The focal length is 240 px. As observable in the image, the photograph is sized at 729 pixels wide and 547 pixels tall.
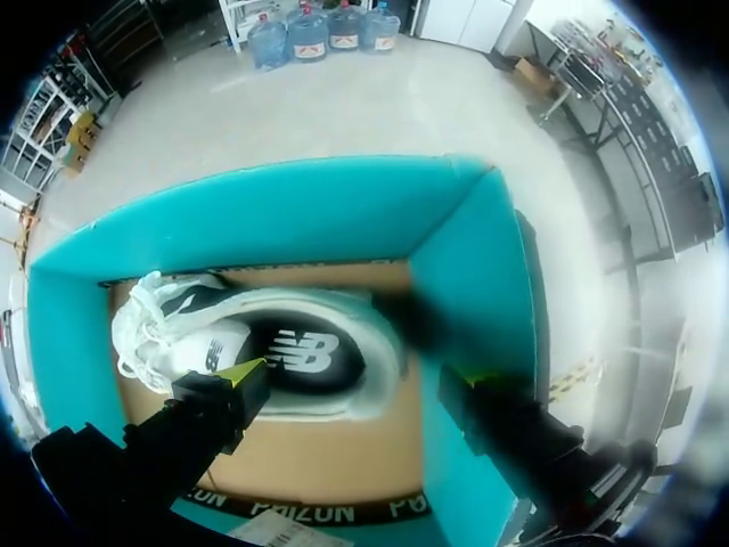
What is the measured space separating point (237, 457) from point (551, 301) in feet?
1.40

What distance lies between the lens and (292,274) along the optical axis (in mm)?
210

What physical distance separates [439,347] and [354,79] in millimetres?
360

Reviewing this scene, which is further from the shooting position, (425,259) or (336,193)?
(425,259)

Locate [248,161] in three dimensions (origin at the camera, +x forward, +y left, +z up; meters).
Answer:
(0.229, 0.122, 0.130)

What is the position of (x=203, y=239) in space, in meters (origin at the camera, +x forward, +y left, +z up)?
(0.124, 0.094, 0.022)

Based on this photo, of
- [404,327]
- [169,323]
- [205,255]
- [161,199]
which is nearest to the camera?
[161,199]

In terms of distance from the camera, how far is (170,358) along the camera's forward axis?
121mm

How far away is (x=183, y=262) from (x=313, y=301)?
120 mm

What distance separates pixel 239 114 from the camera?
24.2 centimetres

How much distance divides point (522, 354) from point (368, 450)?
19.4 centimetres

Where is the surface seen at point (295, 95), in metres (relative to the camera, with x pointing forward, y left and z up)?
(0.252, 0.084, 0.248)

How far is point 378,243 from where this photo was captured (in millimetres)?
166

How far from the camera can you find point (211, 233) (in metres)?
0.12

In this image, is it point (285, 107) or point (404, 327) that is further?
point (285, 107)

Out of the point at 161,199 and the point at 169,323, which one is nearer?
the point at 161,199

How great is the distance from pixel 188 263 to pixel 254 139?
0.17 metres

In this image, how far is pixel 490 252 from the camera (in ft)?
0.30

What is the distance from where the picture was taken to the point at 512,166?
26.1 cm

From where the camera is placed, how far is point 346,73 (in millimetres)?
267

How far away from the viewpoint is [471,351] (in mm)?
111

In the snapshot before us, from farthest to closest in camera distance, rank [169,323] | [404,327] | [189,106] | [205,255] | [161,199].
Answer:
1. [189,106]
2. [404,327]
3. [205,255]
4. [169,323]
5. [161,199]

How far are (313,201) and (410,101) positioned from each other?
276mm
